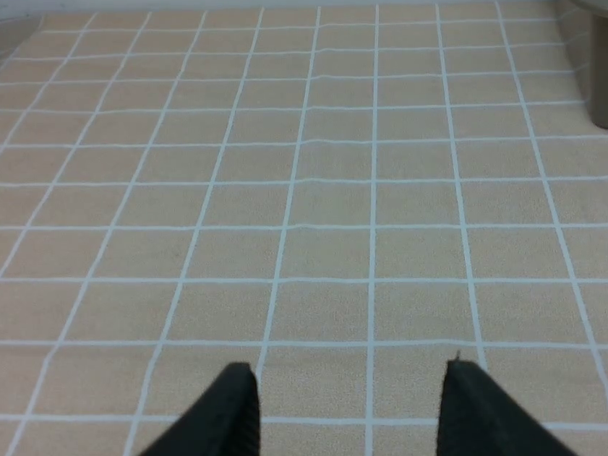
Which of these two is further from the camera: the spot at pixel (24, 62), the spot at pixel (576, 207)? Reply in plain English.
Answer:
Between the spot at pixel (24, 62) and the spot at pixel (576, 207), the more distant from the lens is the spot at pixel (24, 62).
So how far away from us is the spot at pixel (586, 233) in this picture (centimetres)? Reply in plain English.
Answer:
The spot at pixel (586, 233) is at a depth of 32.4 centimeters.
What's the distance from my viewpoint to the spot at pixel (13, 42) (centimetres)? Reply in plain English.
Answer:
The depth at the spot at pixel (13, 42) is 51.8 centimeters.
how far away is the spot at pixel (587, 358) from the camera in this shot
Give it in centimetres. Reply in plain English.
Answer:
Looking through the camera, the spot at pixel (587, 358) is about 27.0 centimeters away.
